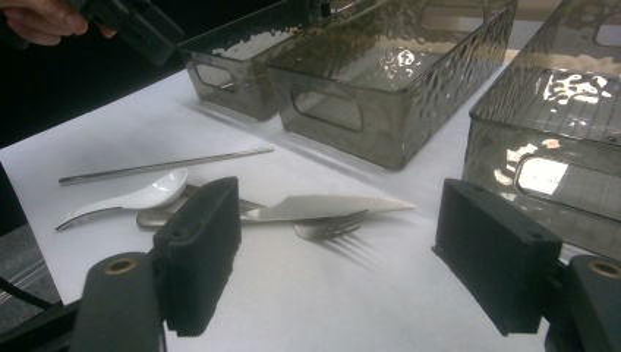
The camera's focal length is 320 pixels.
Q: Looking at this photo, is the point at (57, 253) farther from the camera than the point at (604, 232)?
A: Yes
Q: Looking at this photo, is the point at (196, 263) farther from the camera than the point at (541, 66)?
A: No
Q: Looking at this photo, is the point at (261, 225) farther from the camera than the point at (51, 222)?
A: No
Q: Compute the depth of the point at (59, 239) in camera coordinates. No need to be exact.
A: 282 millimetres
